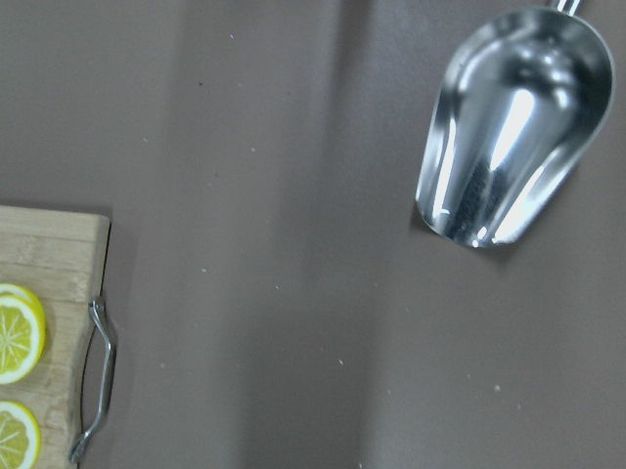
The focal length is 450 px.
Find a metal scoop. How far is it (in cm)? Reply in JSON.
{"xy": [522, 106], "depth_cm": 28.3}
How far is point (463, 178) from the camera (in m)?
0.289
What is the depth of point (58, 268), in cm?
32.9
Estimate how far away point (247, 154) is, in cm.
33.5
